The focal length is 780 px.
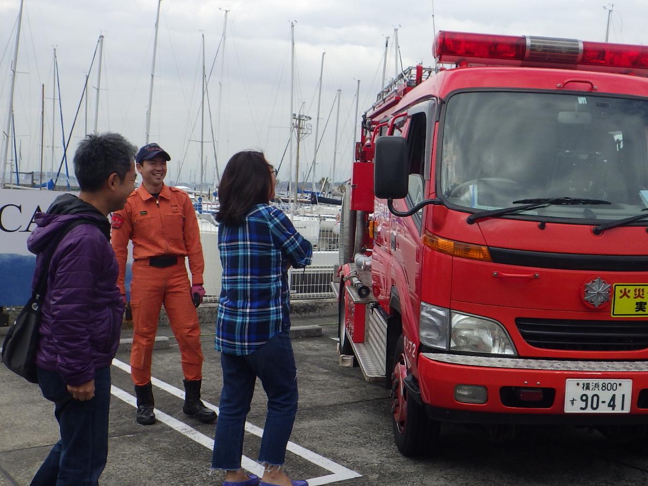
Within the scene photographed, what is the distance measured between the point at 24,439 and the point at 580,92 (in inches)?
168

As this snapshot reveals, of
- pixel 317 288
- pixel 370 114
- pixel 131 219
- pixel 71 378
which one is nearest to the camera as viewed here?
pixel 71 378

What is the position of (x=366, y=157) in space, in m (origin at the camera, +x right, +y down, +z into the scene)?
(0.43, -0.87, 7.81)

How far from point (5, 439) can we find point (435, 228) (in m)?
3.26

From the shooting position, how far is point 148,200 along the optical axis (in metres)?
5.79

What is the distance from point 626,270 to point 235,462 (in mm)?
2371

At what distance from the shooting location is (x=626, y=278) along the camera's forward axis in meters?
4.03

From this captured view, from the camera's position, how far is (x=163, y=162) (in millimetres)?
5791

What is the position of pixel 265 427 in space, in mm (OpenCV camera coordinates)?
(-320, 1019, 4371)

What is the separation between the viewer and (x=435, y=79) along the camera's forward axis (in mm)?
4939

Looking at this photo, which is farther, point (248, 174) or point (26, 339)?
point (248, 174)

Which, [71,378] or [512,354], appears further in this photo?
[512,354]

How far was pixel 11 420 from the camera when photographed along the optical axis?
5.87 m

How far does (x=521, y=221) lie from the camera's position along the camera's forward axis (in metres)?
4.12

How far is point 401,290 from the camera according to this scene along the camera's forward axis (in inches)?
194

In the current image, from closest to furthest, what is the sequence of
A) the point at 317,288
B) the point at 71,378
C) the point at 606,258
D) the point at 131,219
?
the point at 71,378
the point at 606,258
the point at 131,219
the point at 317,288

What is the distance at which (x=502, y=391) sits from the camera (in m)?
4.07

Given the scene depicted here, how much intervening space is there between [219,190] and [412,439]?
78.9 inches

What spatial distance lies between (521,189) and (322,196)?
119 feet

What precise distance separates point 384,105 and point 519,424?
3772 millimetres

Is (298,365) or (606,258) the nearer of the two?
(606,258)

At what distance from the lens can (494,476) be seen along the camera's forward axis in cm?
468

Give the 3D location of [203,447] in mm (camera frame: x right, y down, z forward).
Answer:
(-791, 1350, 5261)
